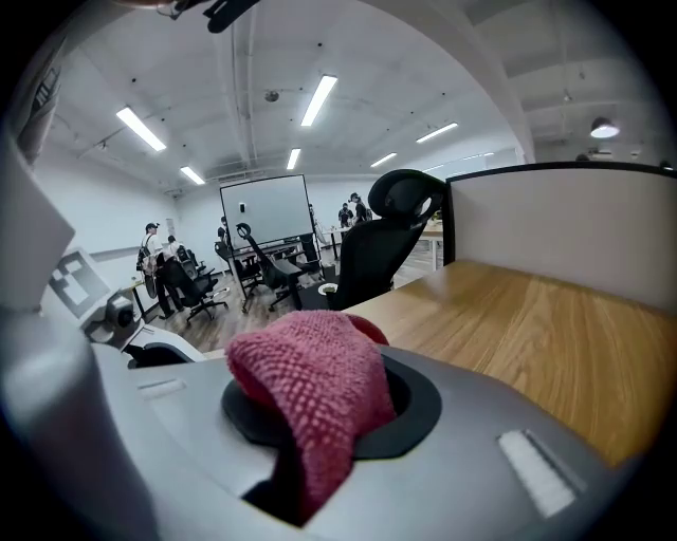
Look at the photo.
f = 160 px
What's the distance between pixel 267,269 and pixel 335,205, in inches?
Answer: 182.6 inches.
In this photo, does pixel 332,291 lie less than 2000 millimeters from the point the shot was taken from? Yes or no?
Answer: Yes.
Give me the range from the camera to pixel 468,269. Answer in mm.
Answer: 338 millimeters.
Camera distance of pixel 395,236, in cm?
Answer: 55.7 centimeters.
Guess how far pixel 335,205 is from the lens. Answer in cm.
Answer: 573.6 centimeters.
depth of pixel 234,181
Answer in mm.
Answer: 4239 millimeters.
